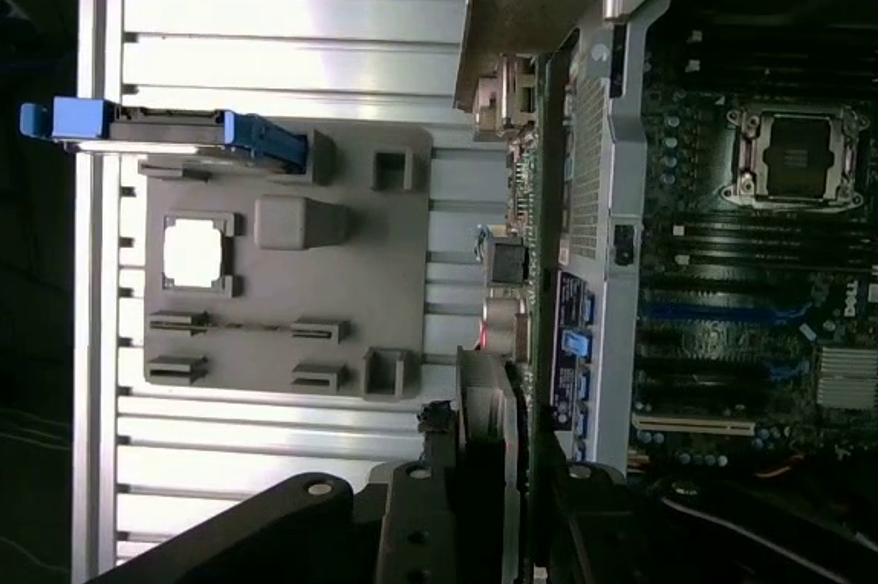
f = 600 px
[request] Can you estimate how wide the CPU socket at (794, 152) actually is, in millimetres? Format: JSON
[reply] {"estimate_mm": 86}
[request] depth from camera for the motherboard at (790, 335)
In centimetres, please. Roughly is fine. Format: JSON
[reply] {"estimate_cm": 44}
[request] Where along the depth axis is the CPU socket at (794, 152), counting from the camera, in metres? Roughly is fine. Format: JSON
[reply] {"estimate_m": 0.43}
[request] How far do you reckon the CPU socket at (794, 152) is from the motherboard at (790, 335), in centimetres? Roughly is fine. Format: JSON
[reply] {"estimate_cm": 13}
